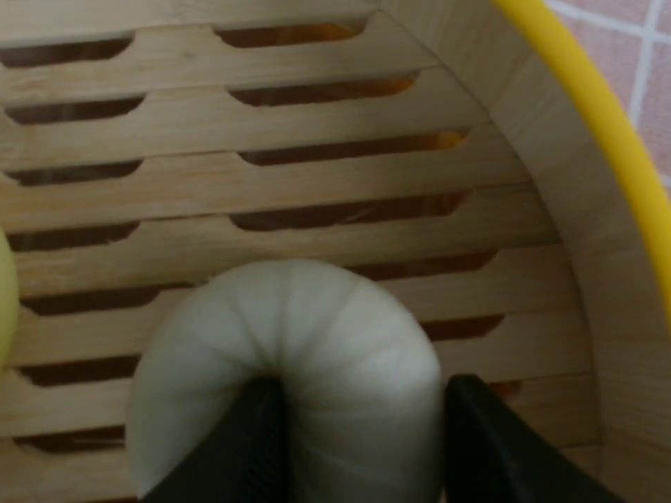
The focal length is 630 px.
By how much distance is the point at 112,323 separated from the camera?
14.3 cm

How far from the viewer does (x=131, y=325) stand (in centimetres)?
14.2

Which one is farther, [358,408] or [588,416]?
[588,416]

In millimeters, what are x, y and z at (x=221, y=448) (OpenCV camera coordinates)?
(-16, 28, 88)

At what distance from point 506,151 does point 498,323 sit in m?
0.04

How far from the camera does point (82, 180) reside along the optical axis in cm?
14.9

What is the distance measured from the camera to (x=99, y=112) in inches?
6.00

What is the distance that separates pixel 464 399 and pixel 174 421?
0.05m

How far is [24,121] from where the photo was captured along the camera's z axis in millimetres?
152

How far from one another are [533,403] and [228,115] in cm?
9.6

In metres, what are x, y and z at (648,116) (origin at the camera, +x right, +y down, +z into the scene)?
(0.083, -0.036, 0.171)

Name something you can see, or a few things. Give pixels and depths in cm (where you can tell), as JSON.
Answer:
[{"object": "steamer basket", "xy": [572, 209]}, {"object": "pale bun", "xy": [293, 328], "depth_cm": 10.8}]

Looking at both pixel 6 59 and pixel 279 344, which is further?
pixel 6 59

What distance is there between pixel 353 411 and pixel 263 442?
0.051 feet

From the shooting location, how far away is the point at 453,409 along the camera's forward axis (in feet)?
0.35

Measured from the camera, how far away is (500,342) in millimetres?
142

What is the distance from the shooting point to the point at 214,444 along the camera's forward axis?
0.09 meters
